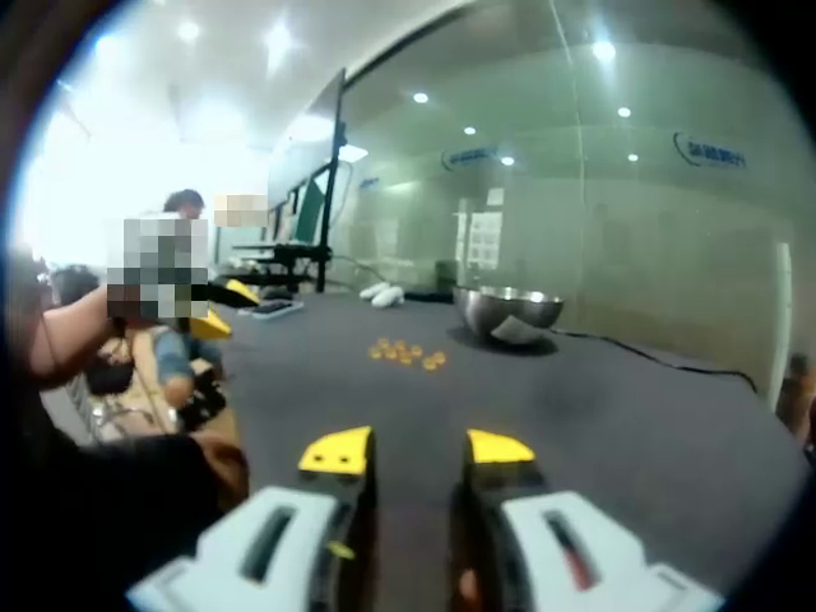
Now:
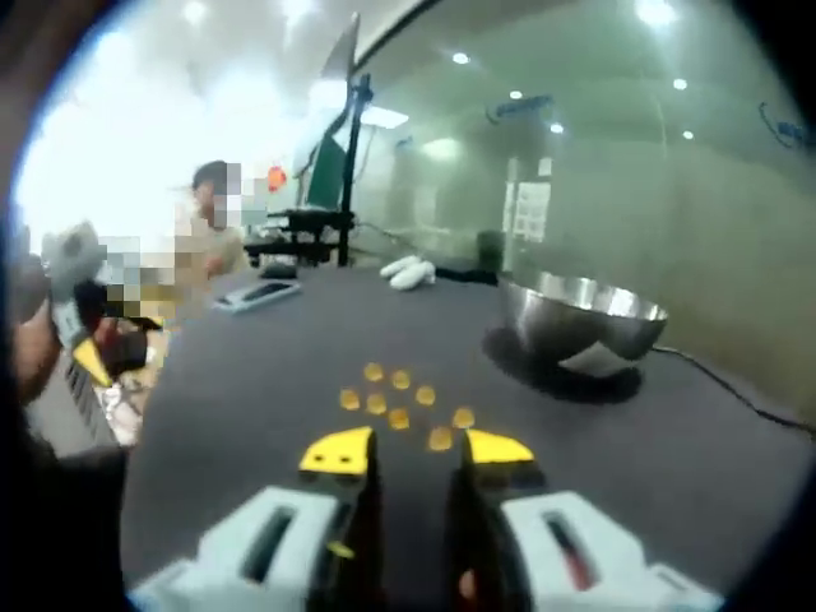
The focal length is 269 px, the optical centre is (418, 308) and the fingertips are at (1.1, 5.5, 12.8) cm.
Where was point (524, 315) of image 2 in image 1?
[470, 308]
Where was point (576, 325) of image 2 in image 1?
[501, 309]
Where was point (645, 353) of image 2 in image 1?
[552, 325]
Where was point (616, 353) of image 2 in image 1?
[527, 323]
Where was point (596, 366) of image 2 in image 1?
[514, 333]
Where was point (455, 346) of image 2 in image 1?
[429, 350]
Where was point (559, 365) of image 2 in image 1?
[491, 336]
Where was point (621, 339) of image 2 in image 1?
[529, 314]
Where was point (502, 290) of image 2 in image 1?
[458, 297]
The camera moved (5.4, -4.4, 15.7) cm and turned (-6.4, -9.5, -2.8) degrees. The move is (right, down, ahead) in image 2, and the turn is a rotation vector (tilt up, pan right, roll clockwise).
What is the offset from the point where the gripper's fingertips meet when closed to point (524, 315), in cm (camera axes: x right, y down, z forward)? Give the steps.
Same point in image 1: (470, 308)
Lens distortion: small
With the camera's turn undone = (470, 308) rotated by (6.4, 9.5, 2.8) degrees = (519, 281)
Shift in y = 281 − 315 = -34 px
Pixels from centre = 281 − 308 = -27 px
Depth = (focal length × move down − pixels from centre × move ahead) ÷ shift = (269 × (-4.4) − (-27) × 15.7) ÷ (-34) = (-1183.6 − (-423.9)) ÷ (-34) = -759.7 ÷ (-34) = 22.3 cm
Right of the camera ≈ 9.3 cm
Down from the camera ≈ 0.6 cm
From the fingertips = (right, down, depth) − fingertips = (9.3, 0.6, 22.3) − (1.1, 5.5, 12.8) = (8.2, -4.9, 9.5) cm
If I closed now, would that point be between the fingertips? no
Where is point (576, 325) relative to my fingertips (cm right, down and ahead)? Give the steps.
Same point in image 1: (501, 309)
Lens distortion: noticeable, but triangulation still works here
With the camera's turn undone = (501, 309) rotated by (6.4, 9.5, 2.8) degrees = (554, 283)
Shift in y = 283 − 325 = -42 px
Pixels from centre = 283 − 308 = -25 px
Depth = (focal length × move down − pixels from centre × move ahead) ÷ shift = (269 × (-4.4) − (-25) × 15.7) ÷ (-42) = (-1183.6 − (-392.5)) ÷ (-42) = -791.1 ÷ (-42) = 18.8 cm
Right of the camera ≈ 12.7 cm
Down from the camera ≈ 1.4 cm
From the fingertips = (right, down, depth) − fingertips = (12.7, 1.4, 18.8) − (1.1, 5.5, 12.8) = (11.6, -4.1, 6.0) cm
If I closed now, would that point be between the fingertips? no
